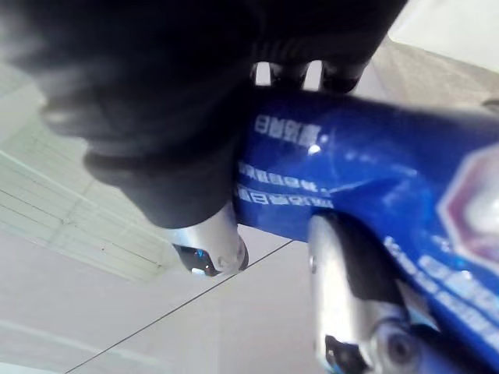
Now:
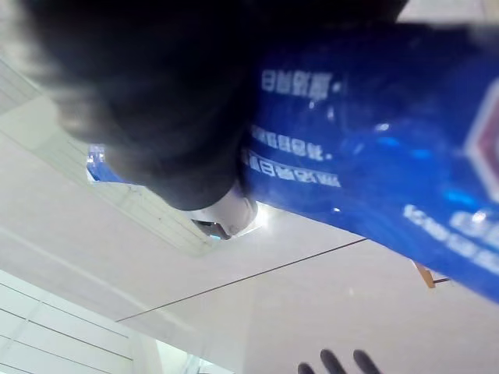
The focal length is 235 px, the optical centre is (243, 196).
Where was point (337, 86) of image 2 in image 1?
moved
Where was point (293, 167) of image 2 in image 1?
moved
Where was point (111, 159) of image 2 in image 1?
moved
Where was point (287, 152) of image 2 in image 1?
moved
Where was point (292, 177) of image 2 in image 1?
moved
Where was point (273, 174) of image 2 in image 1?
moved
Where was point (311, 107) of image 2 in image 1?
moved
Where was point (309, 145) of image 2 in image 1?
moved
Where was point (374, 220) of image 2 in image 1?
moved
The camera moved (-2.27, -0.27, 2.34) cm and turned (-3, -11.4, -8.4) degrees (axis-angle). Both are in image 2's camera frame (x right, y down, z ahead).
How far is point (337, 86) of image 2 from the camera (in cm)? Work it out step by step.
In image 1: it moved, so can't triangulate
Depth ≈ 5.4 cm
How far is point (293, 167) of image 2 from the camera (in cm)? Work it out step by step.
In image 1: it moved, so can't triangulate
Depth ≈ 6.9 cm
